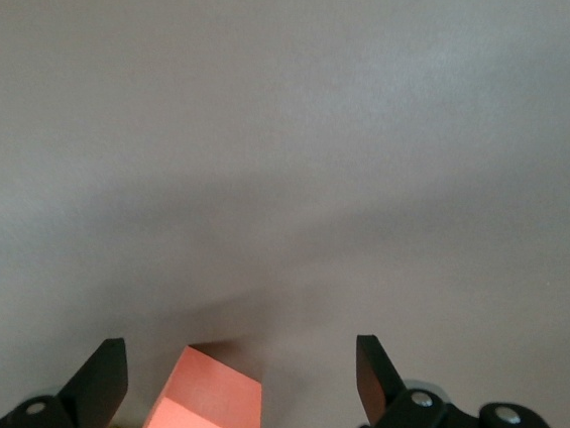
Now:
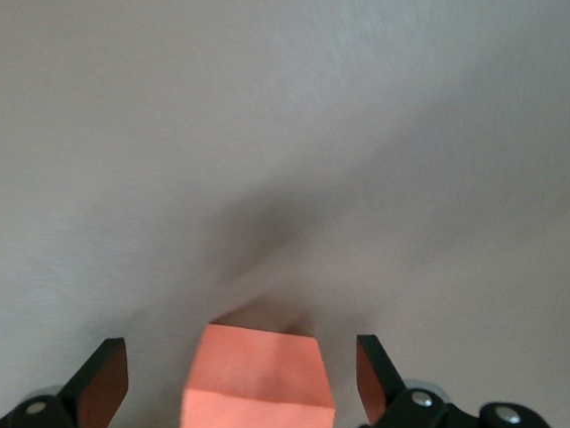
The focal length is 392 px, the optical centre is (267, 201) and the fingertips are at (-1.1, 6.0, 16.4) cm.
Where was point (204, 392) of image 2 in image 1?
[176, 403]
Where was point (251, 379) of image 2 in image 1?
[209, 403]
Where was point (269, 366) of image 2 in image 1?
[223, 396]
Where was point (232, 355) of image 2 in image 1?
[200, 379]
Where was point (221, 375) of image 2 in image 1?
[189, 393]
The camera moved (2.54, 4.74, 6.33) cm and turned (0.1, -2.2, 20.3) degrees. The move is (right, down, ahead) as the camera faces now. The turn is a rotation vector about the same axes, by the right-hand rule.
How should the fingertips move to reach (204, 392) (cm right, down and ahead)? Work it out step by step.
Same point in image 1: (176, 403)
Lens distortion: small
Corrected for the turn = (176, 403) rotated by (-0.1, 2.2, -20.3) degrees = (267, 419)
Parallax in x = 267 - 204 = 63 px
Pixels from centre = 267 - 267 = 0 px
Depth = (focal length * move right - pixels from centre * move ahead) / parallax = (392 * 2.54 - 0 * 6.33) / 63 = (995.68 - 0) / 63 = 995.68 / 63 = 15.8 cm
Right of the camera = (x - centre x) * depth / focal length = (204 - 267) * 15.8 / 392 = -2.5 cm
Down from the camera = (y - centre y) * depth / focal length = (392 - 201) * 15.8 / 392 = 7.7 cm
Offset = (right, down, depth) - fingertips = (-2.5, 7.7, 15.8) - (-1.1, 6.0, 16.4) = (-1.4, 1.7, -0.6) cm
If I closed now, would that point be between the fingertips? maybe
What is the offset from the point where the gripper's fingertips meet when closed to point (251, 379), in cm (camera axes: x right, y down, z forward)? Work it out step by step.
Same point in image 1: (209, 403)
Lens distortion: small
Corrected for the turn = (209, 403) rotated by (-0.1, 2.2, -20.3) degrees = (298, 409)
Parallax in x = 298 - 251 = 47 px
Pixels from centre = 298 - 267 = 31 px
Depth = (focal length * move right - pixels from centre * move ahead) / parallax = (392 * 2.54 - 31 * 6.33) / 47 = (995.68 - 196.23) / 47 = 799.45 / 47 = 17.0 cm
Right of the camera = (x - centre x) * depth / focal length = (251 - 267) * 17.0 / 392 = -0.7 cm
Down from the camera = (y - centre y) * depth / focal length = (379 - 201) * 17.0 / 392 = 7.7 cm
Offset = (right, down, depth) - fingertips = (-0.7, 7.7, 17.0) - (-1.1, 6.0, 16.4) = (0.4, 1.7, 0.6) cm
If I closed now, would that point be between the fingertips? no
